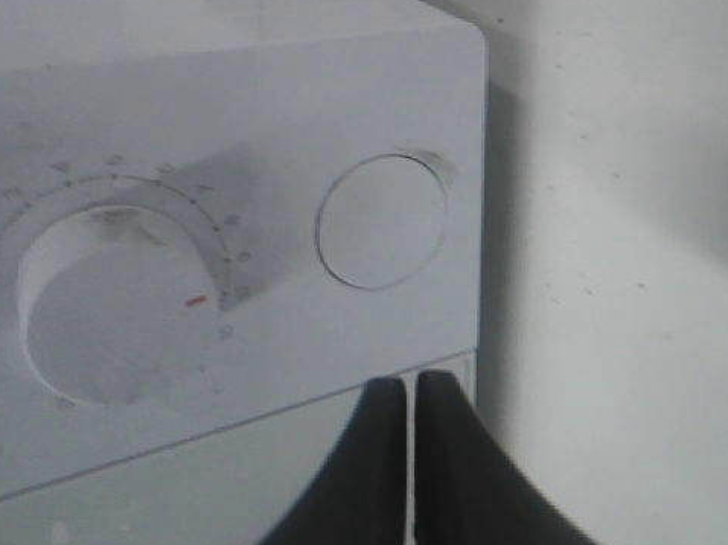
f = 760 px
Question: The surface at (x=622, y=117) — depth, in millimeters?
Answer: 163

Question: Compute the depth of the round button at (x=381, y=221) in camera coordinates. (Unit: millimeters)
Answer: 182

Question: does the surface at (x=451, y=116) sit further than 80 mm away from the lens
Answer: yes

Question: what is distance of the surface at (x=649, y=468) to the camera
(Unit: millimeters)
Answer: 175

